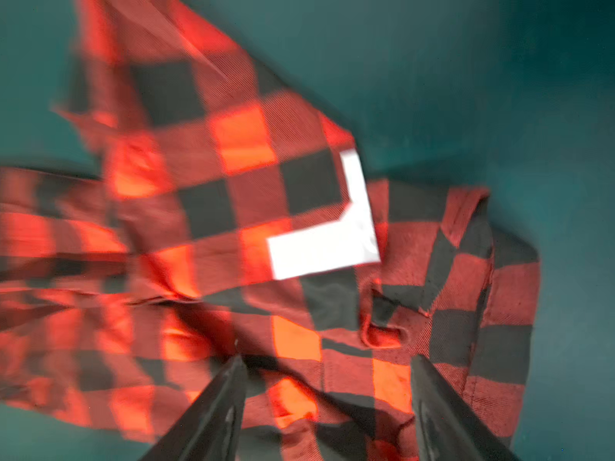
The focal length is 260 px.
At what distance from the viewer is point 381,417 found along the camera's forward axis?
0.688ft

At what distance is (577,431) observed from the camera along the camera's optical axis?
17.8 centimetres

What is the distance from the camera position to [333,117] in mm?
183

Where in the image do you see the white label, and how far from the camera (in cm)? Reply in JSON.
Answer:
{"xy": [321, 247], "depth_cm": 18.1}

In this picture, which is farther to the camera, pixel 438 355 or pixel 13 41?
pixel 13 41

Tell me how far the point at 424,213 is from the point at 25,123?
1.235 feet

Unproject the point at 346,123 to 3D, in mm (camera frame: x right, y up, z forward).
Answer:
(29, 72, 181)

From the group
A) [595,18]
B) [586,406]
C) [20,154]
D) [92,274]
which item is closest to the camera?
[595,18]

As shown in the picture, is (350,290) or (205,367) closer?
(350,290)

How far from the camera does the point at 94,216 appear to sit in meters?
0.23

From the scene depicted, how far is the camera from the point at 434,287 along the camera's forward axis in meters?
0.17

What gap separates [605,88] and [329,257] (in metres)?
0.19

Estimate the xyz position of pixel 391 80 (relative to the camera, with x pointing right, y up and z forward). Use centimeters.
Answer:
(5.6, 9.5, 16.9)

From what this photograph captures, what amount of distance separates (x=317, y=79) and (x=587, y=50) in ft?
0.52

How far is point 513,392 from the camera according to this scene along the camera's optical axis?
17.4 centimetres

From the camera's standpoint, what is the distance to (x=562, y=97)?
0.477ft

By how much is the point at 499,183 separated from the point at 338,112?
0.12m

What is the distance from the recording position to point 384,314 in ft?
0.56
